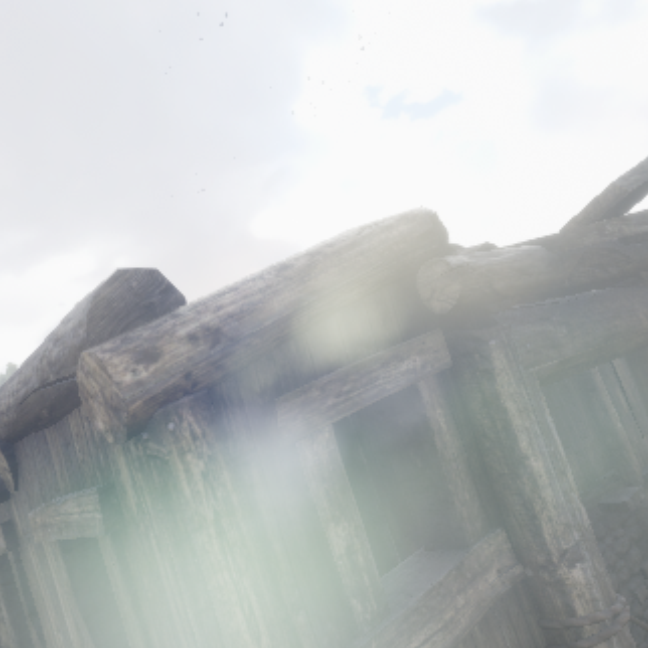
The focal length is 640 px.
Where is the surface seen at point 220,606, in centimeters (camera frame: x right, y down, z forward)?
(-43, 118, 256)

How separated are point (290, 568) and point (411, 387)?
129 centimetres

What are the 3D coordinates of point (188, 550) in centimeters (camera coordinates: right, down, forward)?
(-57, 96, 262)

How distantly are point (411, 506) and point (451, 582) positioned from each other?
0.59 m

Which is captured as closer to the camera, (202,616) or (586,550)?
(202,616)

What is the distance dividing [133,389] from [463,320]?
220cm

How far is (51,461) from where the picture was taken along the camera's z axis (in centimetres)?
378

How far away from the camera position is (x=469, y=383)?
3929 mm

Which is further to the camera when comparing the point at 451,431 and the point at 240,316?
the point at 451,431

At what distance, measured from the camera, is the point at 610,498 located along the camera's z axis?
7.74 m

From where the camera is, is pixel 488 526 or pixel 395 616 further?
pixel 488 526

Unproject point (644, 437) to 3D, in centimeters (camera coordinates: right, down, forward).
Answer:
(451, 164, 904)

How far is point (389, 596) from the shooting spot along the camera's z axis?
3.30 m

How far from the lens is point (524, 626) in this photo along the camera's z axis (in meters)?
3.67

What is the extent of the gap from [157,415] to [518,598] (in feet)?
8.05

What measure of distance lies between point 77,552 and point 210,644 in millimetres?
1583

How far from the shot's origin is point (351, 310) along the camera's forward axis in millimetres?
3601

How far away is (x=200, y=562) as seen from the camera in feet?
8.52

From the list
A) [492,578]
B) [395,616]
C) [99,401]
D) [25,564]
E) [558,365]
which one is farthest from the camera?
[25,564]

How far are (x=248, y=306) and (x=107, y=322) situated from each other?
66 centimetres

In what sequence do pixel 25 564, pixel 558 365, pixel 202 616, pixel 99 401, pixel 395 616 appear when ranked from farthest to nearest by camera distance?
1. pixel 25 564
2. pixel 558 365
3. pixel 395 616
4. pixel 99 401
5. pixel 202 616

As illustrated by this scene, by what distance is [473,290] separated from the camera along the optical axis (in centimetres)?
366

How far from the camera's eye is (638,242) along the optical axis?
16.0ft
